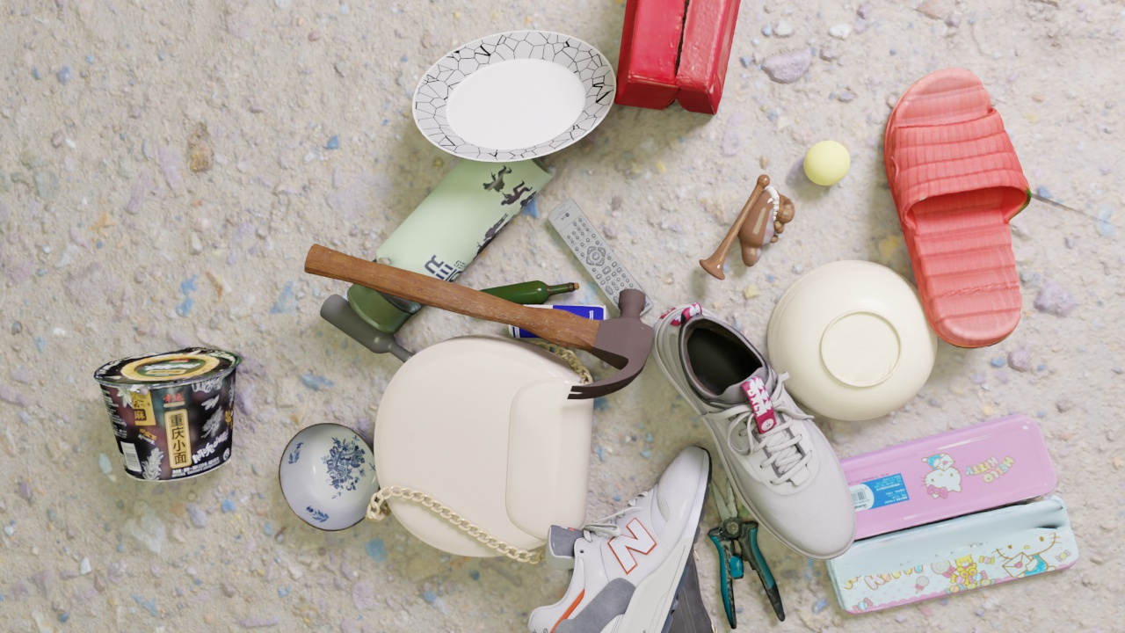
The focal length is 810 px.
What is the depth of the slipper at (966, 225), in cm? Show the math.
Opposite edges: (929, 74), (1003, 340)
Physical size across the line of sight ~ 23.3 cm
Size in the image = sqrt((1003 - 929)**2 + (340 - 74)**2) = 276 px
Depth = focal length * physical size / size in the image = 810 * 23.3 / 276 = 68.4 cm
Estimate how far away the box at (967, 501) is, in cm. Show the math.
Opposite edges: (825, 565), (1065, 504)
Physical size across the line of sight ~ 22.6 cm
Size in the image = sqrt((1065 - 825)**2 + (565 - 504)**2) = 248 px
Depth = focal length * physical size / size in the image = 810 * 22.6 / 248 = 73.8 cm
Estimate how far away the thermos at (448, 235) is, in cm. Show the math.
Opposite edges: (534, 158), (374, 327)
Physical size across the line of sight ~ 22.8 cm
Size in the image = sqrt((534 - 374)**2 + (327 - 158)**2) = 233 px
Depth = focal length * physical size / size in the image = 810 * 22.8 / 233 = 79.3 cm
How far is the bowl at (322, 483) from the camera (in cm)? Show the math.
Opposite edges: (329, 423), (329, 530)
Physical size across the line of sight ~ 11.4 cm
Size in the image = 530 - 423 = 107 px
Depth = focal length * physical size / size in the image = 810 * 11.4 / 107 = 86.3 cm
